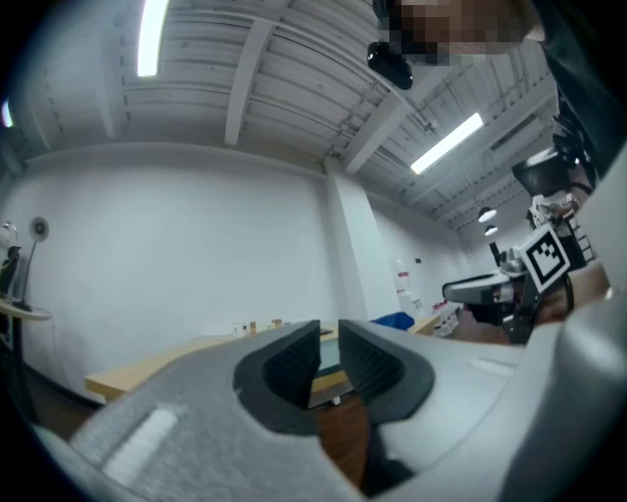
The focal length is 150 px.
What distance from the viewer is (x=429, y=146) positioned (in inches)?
68.76

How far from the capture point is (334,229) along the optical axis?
171.2cm

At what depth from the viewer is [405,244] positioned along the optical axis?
7.770 ft

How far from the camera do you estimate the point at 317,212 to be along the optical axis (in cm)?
173.7

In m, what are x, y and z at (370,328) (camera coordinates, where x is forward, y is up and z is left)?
(0.088, -0.051, -0.037)

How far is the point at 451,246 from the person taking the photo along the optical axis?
11.519ft

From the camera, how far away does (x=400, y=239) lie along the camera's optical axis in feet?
7.700

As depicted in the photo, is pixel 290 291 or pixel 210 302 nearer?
pixel 210 302

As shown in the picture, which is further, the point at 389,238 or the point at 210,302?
the point at 389,238

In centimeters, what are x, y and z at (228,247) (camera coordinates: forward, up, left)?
(116.8, 2.7, 71.2)

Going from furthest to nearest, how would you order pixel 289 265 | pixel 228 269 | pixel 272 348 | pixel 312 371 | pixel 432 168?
pixel 432 168 > pixel 289 265 > pixel 228 269 > pixel 312 371 > pixel 272 348

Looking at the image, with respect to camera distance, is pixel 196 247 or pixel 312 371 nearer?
pixel 312 371

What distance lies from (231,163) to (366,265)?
184.5cm

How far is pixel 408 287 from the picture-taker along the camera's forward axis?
157.0 cm

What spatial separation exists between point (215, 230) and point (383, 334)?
141.7 centimetres

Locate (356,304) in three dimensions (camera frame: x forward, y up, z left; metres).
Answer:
(1.283, -0.486, -0.385)

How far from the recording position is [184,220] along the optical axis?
1.062 metres

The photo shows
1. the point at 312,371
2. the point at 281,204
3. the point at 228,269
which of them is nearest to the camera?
the point at 312,371

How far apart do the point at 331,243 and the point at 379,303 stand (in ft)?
2.592

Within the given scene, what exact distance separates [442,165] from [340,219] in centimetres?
261.2

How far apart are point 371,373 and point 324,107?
219.7cm

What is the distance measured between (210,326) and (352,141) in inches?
102.34

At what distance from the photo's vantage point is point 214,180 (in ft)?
4.276
